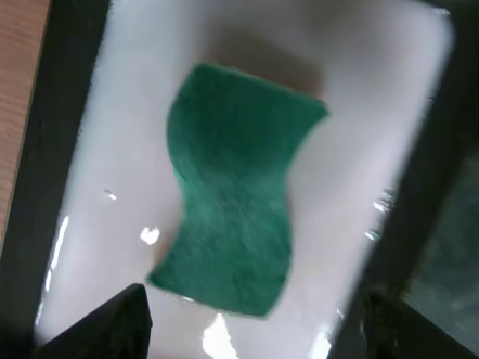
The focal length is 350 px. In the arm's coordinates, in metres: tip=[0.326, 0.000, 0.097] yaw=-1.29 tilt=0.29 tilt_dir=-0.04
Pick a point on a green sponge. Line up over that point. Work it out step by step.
Green sponge: pixel (232, 201)
Where the gripper would land: (240, 220)
Offset right in the picture: about -0.004 m
Offset up in the picture: about 0.011 m
Picture right, in the arm's axes = (cos(yaw), sin(yaw)) = (cos(-1.29), sin(-1.29)) = (0.277, -0.961)
Picture up, in the arm's axes = (-sin(yaw), cos(yaw)) = (0.961, 0.277)
Move = offset right * picture right + offset up * picture up = -0.004 * (0.277, -0.961) + 0.011 * (0.961, 0.277) = (0.009, 0.007) m
Target = tip + move = (0.326, 0.000) + (0.009, 0.007) = (0.335, 0.007) m
Length of the move = sqrt(0.009^2 + 0.007^2) = 0.011 m
Already lined up (within 0.02 m)? 0.011 < 0.02, so yes
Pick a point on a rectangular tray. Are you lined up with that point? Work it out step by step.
Rectangular tray: pixel (27, 201)
Where the gripper would land: (240, 220)
Offset right in the picture: about -0.095 m
Offset up in the picture: about 0.012 m
Picture right, in the arm's axes = (cos(yaw), sin(yaw)) = (cos(-1.29), sin(-1.29)) = (0.277, -0.961)
Picture up, in the arm's axes = (-sin(yaw), cos(yaw)) = (0.961, 0.277)
Move = offset right * picture right + offset up * picture up = -0.095 * (0.277, -0.961) + 0.012 * (0.961, 0.277) = (-0.015, 0.095) m
Target = tip + move = (0.326, 0.000) + (-0.015, 0.095) = (0.311, 0.095) m
Length of the move = sqrt((-0.015)^2 + 0.095^2) = 0.096 m
Lined up (within 0.02 m)? 0.096 >= 0.02, so no
